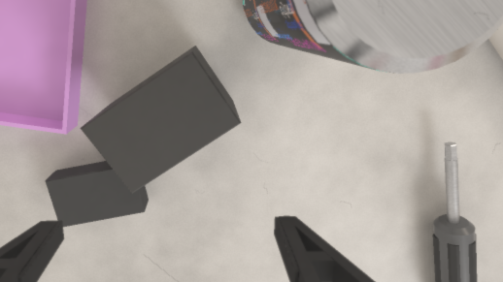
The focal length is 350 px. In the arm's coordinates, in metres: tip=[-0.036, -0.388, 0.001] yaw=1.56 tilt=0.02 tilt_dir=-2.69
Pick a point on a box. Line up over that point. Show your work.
Box: pixel (163, 120)
Going straight down, the gripper lands at: (184, 148)
Error right in the picture ~ -0.009 m
Error up in the picture ~ 0.014 m
Picture right, in the arm's axes = (cos(yaw), sin(yaw)) = (cos(1.56), sin(1.56)) = (0.011, 1.000)
Picture up, in the arm's axes = (-sin(yaw), cos(yaw)) = (-1.000, 0.011)
Move = error right * picture right + error up * picture up = -0.009 * (0.011, 1.000) + 0.014 * (-1.000, 0.011) = (-0.014, -0.009) m
Goal = tip + move = (-0.036, -0.388) + (-0.014, -0.009) = (-0.050, -0.397) m
Length of the move = sqrt((-0.014)**2 + (-0.009)**2) = 0.017 m
Already lined up (within 0.02 m)? 0.017 < 0.02, so yes
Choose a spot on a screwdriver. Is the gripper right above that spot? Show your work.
Screwdriver: pixel (454, 252)
Going straight down, the gripper lands at: (184, 148)
Error right in the picture ~ 0.168 m
Error up in the picture ~ -0.083 m
Picture right, in the arm's axes = (cos(yaw), sin(yaw)) = (cos(1.56), sin(1.56)) = (0.011, 1.000)
Picture up, in the arm's axes = (-sin(yaw), cos(yaw)) = (-1.000, 0.011)
Move = error right * picture right + error up * picture up = 0.168 * (0.011, 1.000) + (-0.083) * (-1.000, 0.011) = (0.085, 0.167) m
Goal = tip + move = (-0.036, -0.388) + (0.085, 0.167) = (0.049, -0.221) m
Length of the move = sqrt(0.085**2 + 0.167**2) = 0.187 m
Lined up (within 0.02 m)? 0.187 >= 0.02, so no
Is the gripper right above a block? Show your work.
Block: pixel (92, 194)
Going straight down, the gripper lands at: (184, 148)
Error right in the picture ~ -0.059 m
Error up in the picture ~ -0.043 m
Picture right, in the arm's axes = (cos(yaw), sin(yaw)) = (cos(1.56), sin(1.56)) = (0.011, 1.000)
Picture up, in the arm's axes = (-sin(yaw), cos(yaw)) = (-1.000, 0.011)
Move = error right * picture right + error up * picture up = -0.059 * (0.011, 1.000) + (-0.043) * (-1.000, 0.011) = (0.042, -0.059) m
Goal = tip + move = (-0.036, -0.388) + (0.042, -0.059) = (0.006, -0.447) m
Length of the move = sqrt(0.042**2 + (-0.059)**2) = 0.072 m
Lined up (within 0.02 m)? 0.072 >= 0.02, so no
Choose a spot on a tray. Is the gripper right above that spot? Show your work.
Tray: pixel (15, 3)
Going straight down, the gripper lands at: (184, 148)
Error right in the picture ~ -0.098 m
Error up in the picture ~ 0.070 m
Picture right, in the arm's axes = (cos(yaw), sin(yaw)) = (cos(1.56), sin(1.56)) = (0.011, 1.000)
Picture up, in the arm's axes = (-sin(yaw), cos(yaw)) = (-1.000, 0.011)
Move = error right * picture right + error up * picture up = -0.098 * (0.011, 1.000) + 0.070 * (-1.000, 0.011) = (-0.071, -0.097) m
Goal = tip + move = (-0.036, -0.388) + (-0.071, -0.097) = (-0.107, -0.485) m
Length of the move = sqrt((-0.071)**2 + (-0.097)**2) = 0.120 m
Lined up (within 0.02 m)? 0.120 >= 0.02, so no
